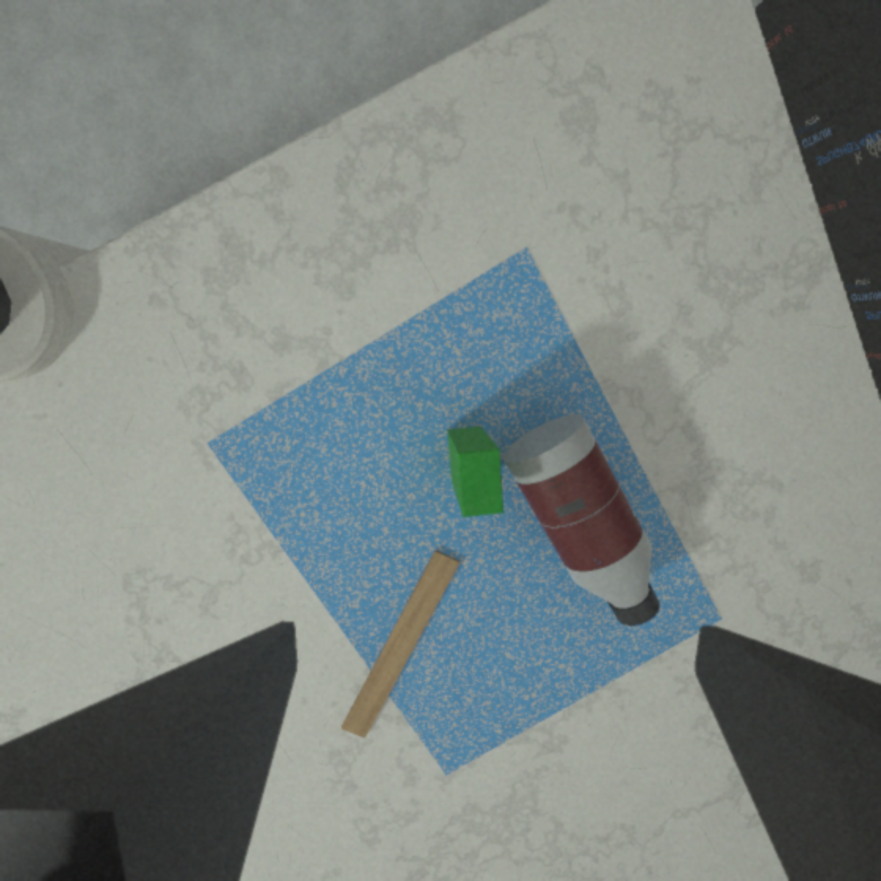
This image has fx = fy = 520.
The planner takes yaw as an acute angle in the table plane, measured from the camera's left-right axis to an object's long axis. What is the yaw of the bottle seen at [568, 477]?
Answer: ~59 deg
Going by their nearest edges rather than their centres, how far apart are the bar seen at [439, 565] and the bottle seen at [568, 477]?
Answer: ~6.2 cm
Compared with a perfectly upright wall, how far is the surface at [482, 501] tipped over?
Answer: ~90 deg
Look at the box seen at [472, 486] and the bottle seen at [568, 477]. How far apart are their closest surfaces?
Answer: ~0.9 cm
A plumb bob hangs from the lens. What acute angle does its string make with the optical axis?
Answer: ~12 deg
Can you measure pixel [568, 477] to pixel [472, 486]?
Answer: ~5.9 cm
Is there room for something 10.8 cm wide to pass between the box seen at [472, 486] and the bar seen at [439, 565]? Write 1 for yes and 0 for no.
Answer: 0
